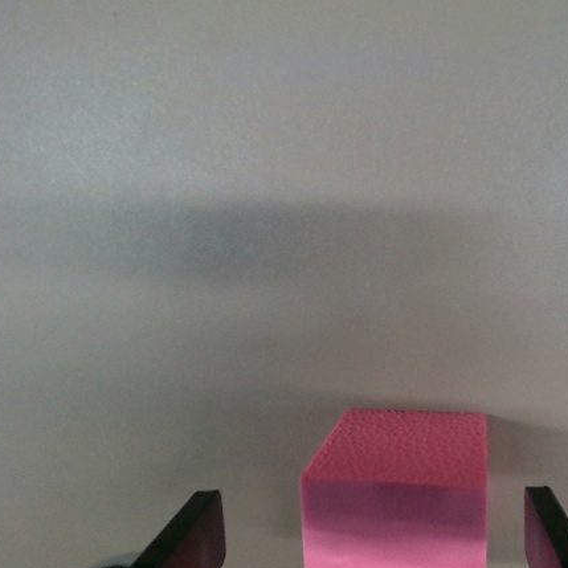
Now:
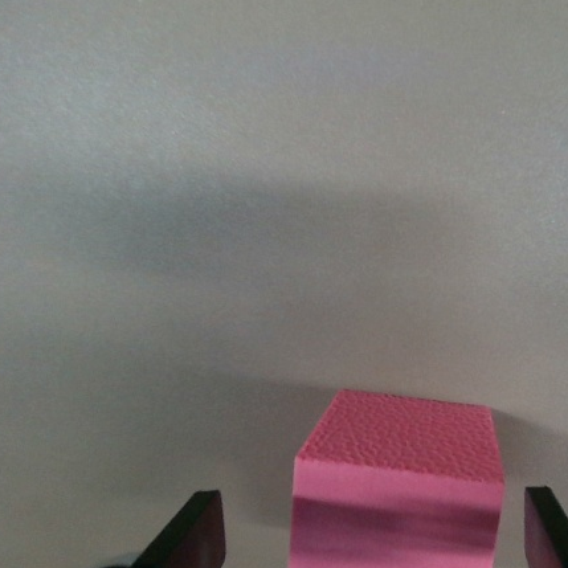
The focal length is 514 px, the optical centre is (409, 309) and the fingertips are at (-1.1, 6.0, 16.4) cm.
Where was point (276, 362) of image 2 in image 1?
[286, 385]
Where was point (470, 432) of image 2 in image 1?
[463, 439]
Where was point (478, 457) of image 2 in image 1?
[467, 463]
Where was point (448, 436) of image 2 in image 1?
[441, 445]
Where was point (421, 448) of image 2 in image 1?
[415, 458]
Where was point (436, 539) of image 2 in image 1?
[433, 544]
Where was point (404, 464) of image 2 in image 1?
[397, 475]
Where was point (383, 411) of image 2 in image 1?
[384, 426]
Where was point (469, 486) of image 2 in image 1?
[456, 492]
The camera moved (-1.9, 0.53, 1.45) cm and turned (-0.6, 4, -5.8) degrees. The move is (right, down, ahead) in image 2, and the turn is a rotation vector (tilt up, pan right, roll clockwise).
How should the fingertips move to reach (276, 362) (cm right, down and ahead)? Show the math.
In image 1: (286, 385)
Lens distortion: small
Corrected for the turn = (286, 385) rotated by (0.6, -4, 5.8) degrees = (241, 366)
Disparity in x = 241 − 276 = -35 px
Pixels from centre = 241 − 409 = -168 px
Depth = (focal length × move right − pixels from centre × move ahead) ÷ disparity = (514 × (-1.9) − (-168) × 1.45) ÷ (-35) = (-976.6 − (-243.6)) ÷ (-35) = -733 ÷ (-35) = 20.9 cm
Right of the camera = (x − centre x) × depth ÷ focal length = (276 − 409) × 20.9 ÷ 514 = -5.4 cm
Down from the camera = (y − centre y) × depth ÷ focal length = (362 − 309) × 20.9 ÷ 514 = 2.2 cm
From the fingertips = (right, down, depth) − fingertips = (-5.4, 2.2, 20.9) − (-1.1, 6.0, 16.4) = (-4.3, -3.8, 4.5) cm
Would the fingertips close on that exact spot? no
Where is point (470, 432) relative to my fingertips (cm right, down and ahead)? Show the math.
In image 1: (463, 439)
Lens distortion: small
Corrected for the turn = (463, 439) rotated by (0.6, -4, 5.8) degrees = (414, 436)
Disparity in x = 414 − 470 = -56 px
Pixels from centre = 414 − 409 = 5 px
Depth = (focal length × move right − pixels from centre × move ahead) ÷ disparity = (514 × (-1.9) − 5 × 1.45) ÷ (-56) = (-976.6 − 7.25) ÷ (-56) = -983.85 ÷ (-56) = 17.6 cm
Right of the camera = (x − centre x) × depth ÷ focal length = (470 − 409) × 17.6 ÷ 514 = 2.1 cm
Down from the camera = (y − centre y) × depth ÷ focal length = (432 − 309) × 17.6 ÷ 514 = 4.2 cm
From the fingertips = (right, down, depth) − fingertips = (2.1, 4.2, 17.6) − (-1.1, 6.0, 16.4) = (3.2, -1.8, 1.2) cm
Would the fingertips close on that exact spot? maybe
